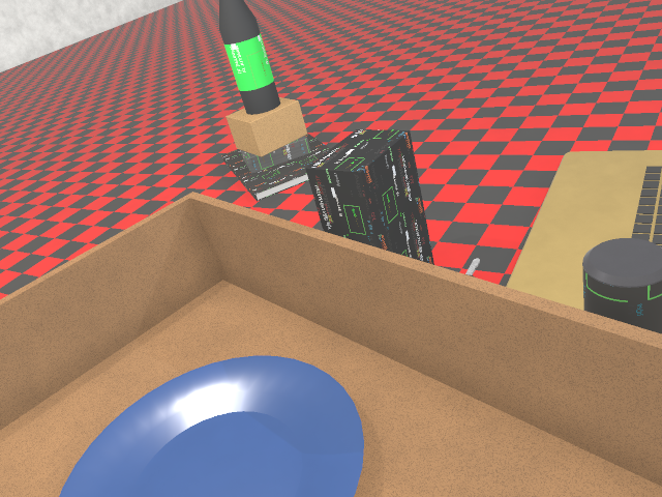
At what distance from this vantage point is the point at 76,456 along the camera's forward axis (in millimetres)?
542

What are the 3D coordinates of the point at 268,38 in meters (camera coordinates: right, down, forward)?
(-0.219, -0.734, 2.086)

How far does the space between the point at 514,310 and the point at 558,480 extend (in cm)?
12.2

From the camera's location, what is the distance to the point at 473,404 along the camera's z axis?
1.580ft

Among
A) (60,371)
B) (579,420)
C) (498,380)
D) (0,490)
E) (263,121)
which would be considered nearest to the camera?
(579,420)

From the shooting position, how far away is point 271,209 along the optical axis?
2.930ft

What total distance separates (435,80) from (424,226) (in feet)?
2.272

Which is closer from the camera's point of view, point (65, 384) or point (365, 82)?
point (65, 384)

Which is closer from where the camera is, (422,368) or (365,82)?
(422,368)

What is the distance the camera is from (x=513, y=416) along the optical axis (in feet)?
1.514

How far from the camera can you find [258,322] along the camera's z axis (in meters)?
0.650

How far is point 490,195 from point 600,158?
0.471 feet

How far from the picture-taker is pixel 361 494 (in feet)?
1.429

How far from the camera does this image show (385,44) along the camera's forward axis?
160.5 centimetres

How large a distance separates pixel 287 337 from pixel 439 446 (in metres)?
0.214

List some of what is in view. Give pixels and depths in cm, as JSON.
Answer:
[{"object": "box", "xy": [372, 193], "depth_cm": 54.6}]

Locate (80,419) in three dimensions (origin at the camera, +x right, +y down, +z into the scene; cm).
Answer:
(-24.6, 16.8, 58.3)

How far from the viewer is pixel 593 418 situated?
1.311 feet
